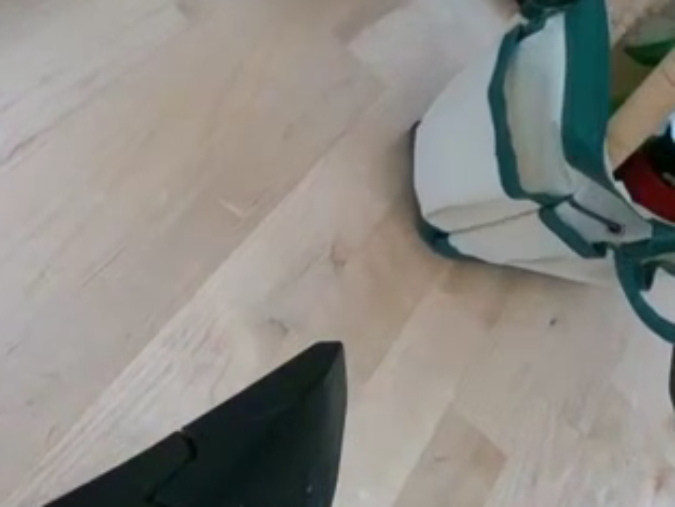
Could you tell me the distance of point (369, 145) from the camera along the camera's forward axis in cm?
40.1

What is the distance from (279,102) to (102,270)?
0.425 feet

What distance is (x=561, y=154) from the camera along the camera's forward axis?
11.77 inches

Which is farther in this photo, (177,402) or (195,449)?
(177,402)

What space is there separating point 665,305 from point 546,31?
263 mm

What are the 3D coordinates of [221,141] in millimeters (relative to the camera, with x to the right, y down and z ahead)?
(-56, -56, 360)

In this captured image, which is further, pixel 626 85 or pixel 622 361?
pixel 622 361

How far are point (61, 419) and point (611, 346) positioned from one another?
328 millimetres

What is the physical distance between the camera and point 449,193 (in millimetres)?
354

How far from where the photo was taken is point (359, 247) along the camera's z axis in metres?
0.380

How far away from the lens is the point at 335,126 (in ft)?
1.293

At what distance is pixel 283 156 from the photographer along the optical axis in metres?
0.373

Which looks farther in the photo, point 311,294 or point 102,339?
point 311,294

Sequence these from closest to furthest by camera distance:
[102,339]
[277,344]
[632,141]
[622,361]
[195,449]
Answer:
1. [195,449]
2. [632,141]
3. [102,339]
4. [277,344]
5. [622,361]

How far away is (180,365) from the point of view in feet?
1.052

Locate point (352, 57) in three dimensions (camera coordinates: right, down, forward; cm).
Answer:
(1.0, -11.6, 41.4)

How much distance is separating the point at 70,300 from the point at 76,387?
36mm

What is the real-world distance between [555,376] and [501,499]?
85 mm

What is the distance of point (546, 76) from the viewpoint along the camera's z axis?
30.7 centimetres

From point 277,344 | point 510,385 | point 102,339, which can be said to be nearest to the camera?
point 102,339

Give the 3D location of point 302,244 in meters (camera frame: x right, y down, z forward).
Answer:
(-0.016, -0.005, 0.365)

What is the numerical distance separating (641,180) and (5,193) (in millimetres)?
277

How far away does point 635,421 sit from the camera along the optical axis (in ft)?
1.437
